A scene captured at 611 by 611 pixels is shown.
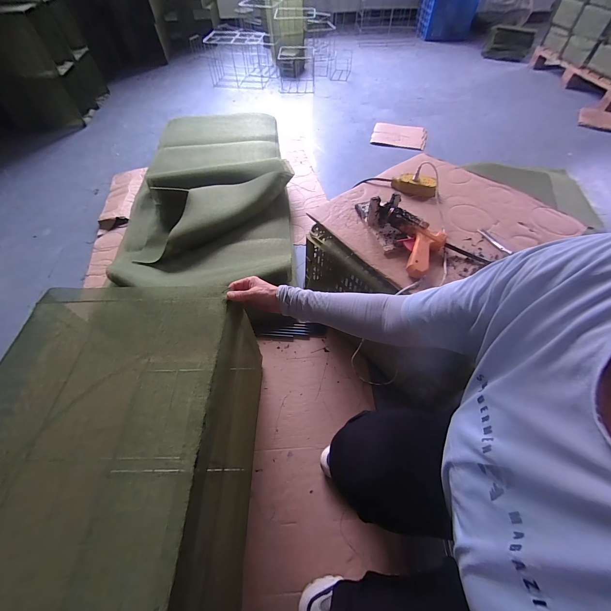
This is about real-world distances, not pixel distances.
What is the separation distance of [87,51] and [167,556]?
281.7cm

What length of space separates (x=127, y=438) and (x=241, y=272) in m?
0.646

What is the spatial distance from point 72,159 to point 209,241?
125.7cm

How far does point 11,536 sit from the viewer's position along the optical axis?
1.128ft

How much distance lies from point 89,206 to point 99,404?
133.9cm

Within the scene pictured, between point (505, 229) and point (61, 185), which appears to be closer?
point (505, 229)

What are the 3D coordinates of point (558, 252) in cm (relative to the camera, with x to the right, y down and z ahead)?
(23.0, -4.8, 24.5)

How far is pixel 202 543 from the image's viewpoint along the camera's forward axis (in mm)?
625

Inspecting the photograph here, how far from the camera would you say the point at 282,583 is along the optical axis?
603 mm

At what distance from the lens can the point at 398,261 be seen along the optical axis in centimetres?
68.4

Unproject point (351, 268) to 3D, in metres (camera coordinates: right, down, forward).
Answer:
(0.120, -0.097, 0.708)

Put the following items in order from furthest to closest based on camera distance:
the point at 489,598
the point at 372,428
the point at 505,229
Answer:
the point at 505,229, the point at 372,428, the point at 489,598

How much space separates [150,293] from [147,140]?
1734 millimetres

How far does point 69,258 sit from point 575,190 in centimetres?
236.1

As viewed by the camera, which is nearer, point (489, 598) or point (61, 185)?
point (489, 598)

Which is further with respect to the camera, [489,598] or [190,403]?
[190,403]

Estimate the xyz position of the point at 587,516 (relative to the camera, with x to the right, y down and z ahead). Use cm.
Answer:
(18.0, 13.5, 17.3)

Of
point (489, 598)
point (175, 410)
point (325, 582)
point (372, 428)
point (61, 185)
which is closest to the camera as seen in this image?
point (489, 598)

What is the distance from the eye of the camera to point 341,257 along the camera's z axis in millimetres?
728

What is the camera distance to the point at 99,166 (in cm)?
156.8

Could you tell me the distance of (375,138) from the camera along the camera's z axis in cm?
165.9

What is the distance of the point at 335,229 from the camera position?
0.750 meters

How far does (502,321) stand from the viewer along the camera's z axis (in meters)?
0.273
